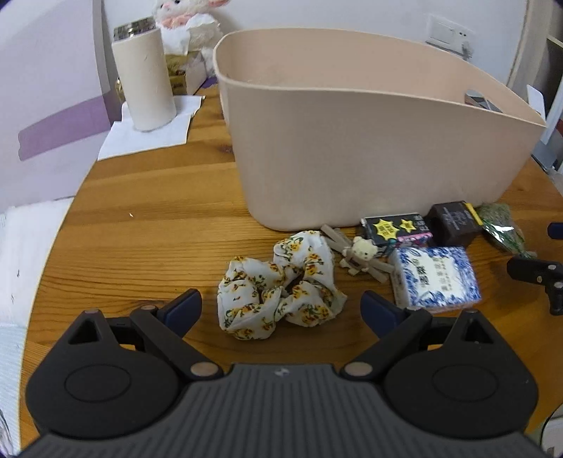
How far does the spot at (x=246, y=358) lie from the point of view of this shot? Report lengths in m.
Looks like 0.145 m.
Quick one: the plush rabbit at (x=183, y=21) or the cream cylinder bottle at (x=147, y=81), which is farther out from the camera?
The plush rabbit is the more distant one.
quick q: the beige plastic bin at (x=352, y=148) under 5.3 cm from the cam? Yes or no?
no
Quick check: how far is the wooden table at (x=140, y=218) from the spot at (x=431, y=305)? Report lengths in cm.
approx 24.1 cm
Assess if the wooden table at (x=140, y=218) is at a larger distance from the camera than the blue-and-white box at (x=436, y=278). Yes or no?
yes
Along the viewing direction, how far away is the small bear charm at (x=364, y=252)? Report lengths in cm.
17.0 cm.
